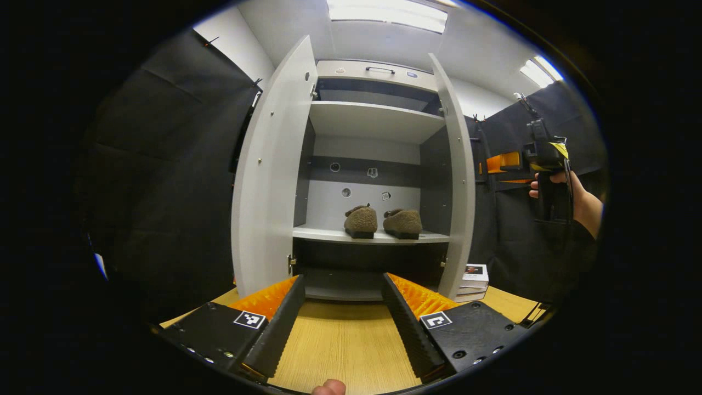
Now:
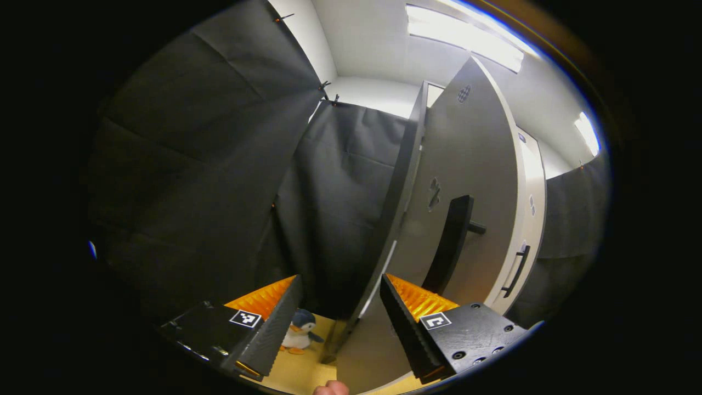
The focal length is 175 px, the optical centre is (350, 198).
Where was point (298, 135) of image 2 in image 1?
[239, 125]
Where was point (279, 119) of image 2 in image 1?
[223, 117]
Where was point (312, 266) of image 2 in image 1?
hidden
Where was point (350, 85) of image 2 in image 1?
hidden
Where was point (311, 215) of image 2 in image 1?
hidden
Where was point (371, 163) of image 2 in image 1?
hidden
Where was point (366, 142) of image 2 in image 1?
hidden
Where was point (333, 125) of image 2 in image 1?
hidden
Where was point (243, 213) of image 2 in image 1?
[208, 194]
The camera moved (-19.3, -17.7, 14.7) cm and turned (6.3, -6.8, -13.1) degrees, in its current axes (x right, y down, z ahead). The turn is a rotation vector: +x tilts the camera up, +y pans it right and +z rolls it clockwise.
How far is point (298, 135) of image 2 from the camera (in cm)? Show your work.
Match in image 1: (239, 125)
Lens distortion: too large to triangulate
Depth by eye ≈ 93.7 cm
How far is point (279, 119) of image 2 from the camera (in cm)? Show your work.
Match in image 1: (223, 117)
Lens distortion: too large to triangulate
Depth by eye ≈ 75.9 cm
